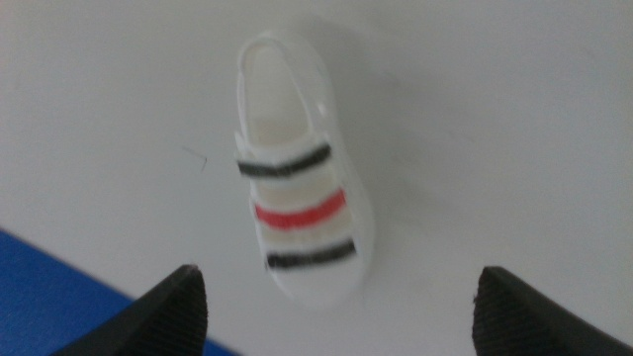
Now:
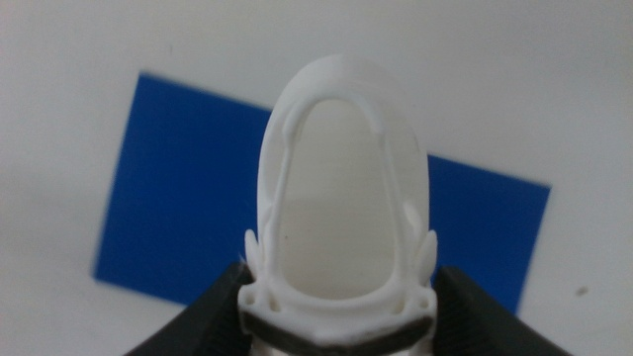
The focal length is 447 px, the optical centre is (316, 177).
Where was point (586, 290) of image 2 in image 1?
out of view
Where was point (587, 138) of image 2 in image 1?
[278, 314]
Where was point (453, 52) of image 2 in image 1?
[186, 215]
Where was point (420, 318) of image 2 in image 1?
moved
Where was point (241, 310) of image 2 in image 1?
on the gripper
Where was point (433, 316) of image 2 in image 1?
on the gripper
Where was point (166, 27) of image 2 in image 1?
out of view
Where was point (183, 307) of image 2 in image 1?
on the gripper
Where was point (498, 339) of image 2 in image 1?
on the gripper
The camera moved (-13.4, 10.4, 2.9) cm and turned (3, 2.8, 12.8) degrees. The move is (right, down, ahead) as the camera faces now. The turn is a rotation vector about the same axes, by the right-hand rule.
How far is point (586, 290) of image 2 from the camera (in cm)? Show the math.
Same point in image 1: out of view, so can't triangulate
Depth by eye ≈ 20.1 cm
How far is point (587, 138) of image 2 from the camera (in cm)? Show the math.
Same point in image 1: (278, 314)
Lens distortion: small
Without the rotation = (278, 314) rotated by (-3, -2.8, -12.8) degrees = (290, 348)
Disparity in x = 290 − 587 = -297 px
Pixels from centre = 290 − 316 = -26 px
Depth = (focal length × move right − pixels from centre × move ahead) / disparity = (447 × (-13.4) − (-26) × 2.9) / (-297) = (-5989.8 − (-75.4)) / (-297) = -5914.4 / (-297) = 19.9 cm
